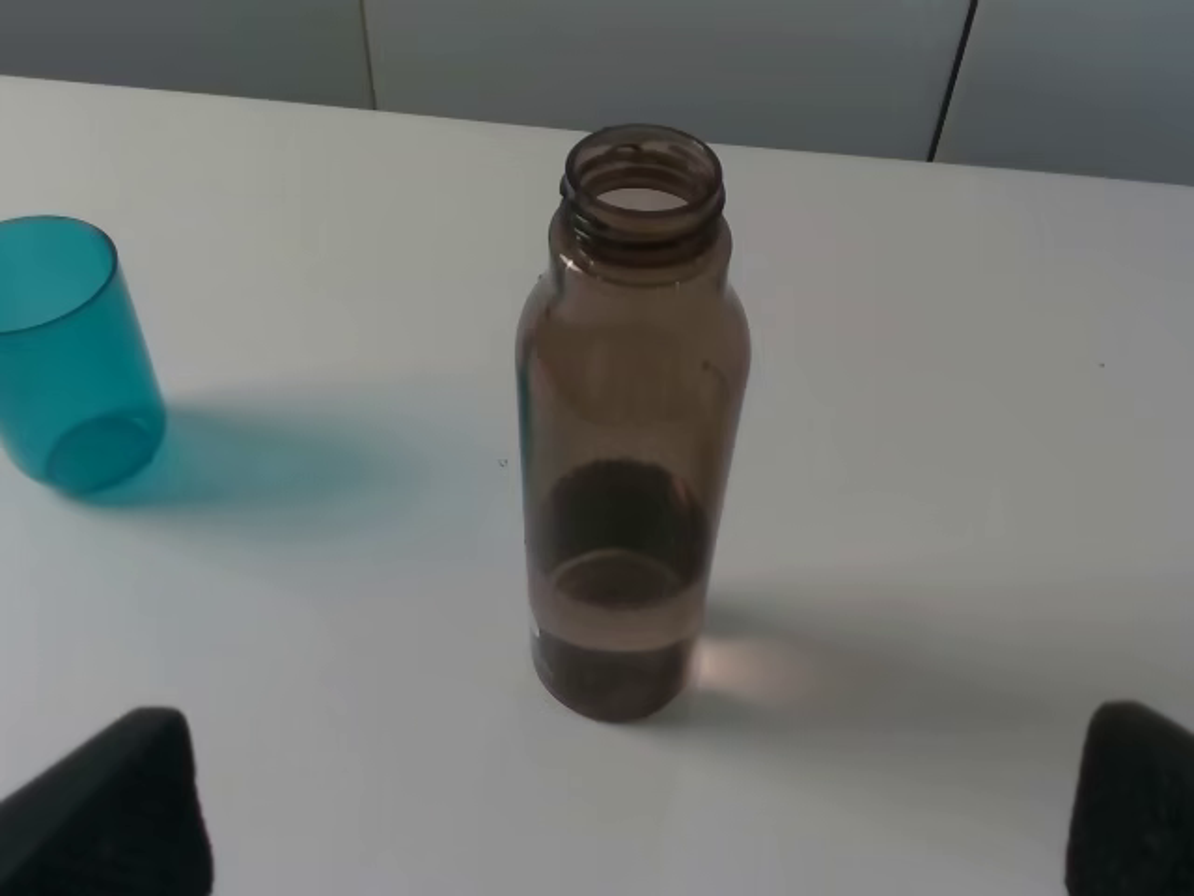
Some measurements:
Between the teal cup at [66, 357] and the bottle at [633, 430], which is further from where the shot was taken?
The teal cup, it's more distant.
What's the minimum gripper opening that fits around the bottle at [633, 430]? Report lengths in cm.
I'd estimate 6.1 cm.
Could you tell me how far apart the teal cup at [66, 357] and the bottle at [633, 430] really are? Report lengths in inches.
Around 9.5 in.
